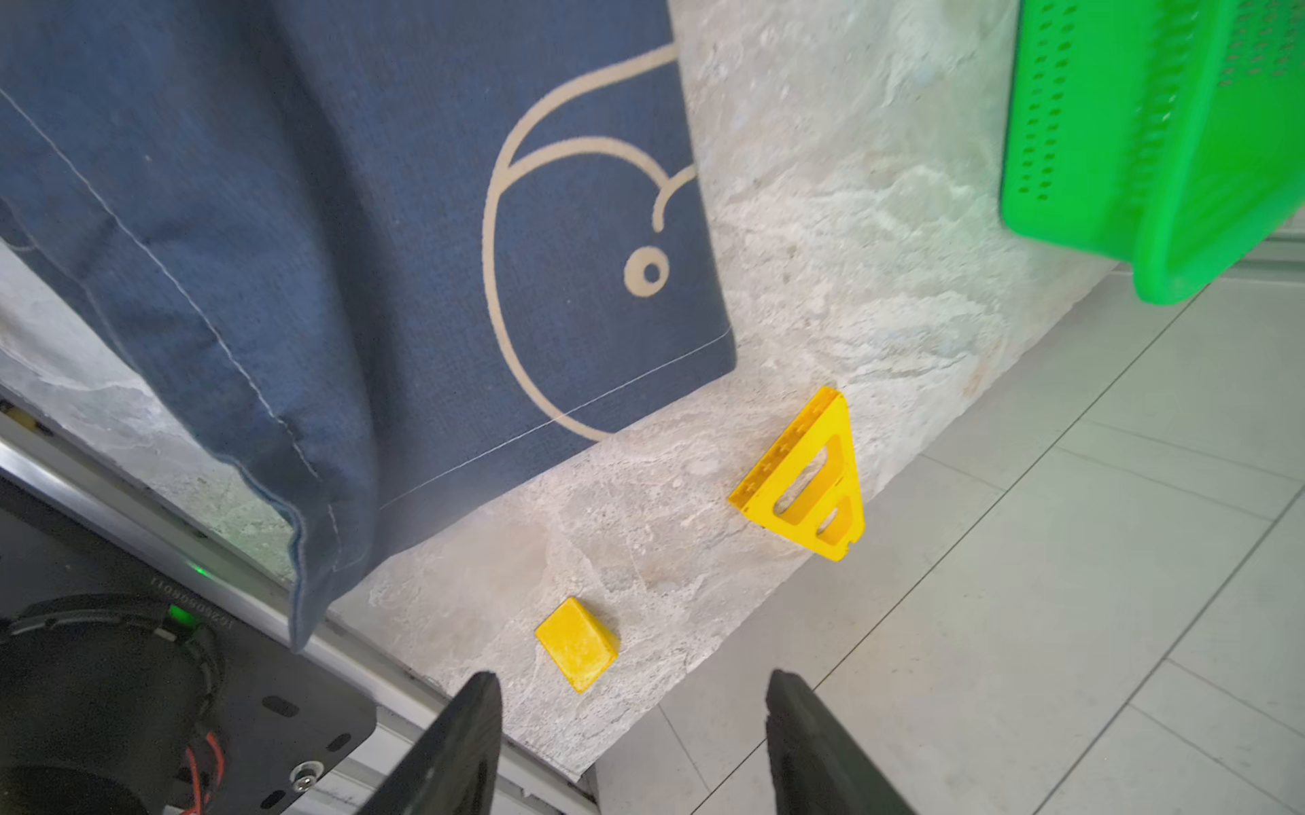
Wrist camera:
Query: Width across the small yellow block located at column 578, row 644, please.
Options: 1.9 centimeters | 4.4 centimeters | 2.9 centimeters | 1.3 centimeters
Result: 4.4 centimeters
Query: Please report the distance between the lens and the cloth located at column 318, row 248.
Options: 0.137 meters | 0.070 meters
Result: 0.137 meters
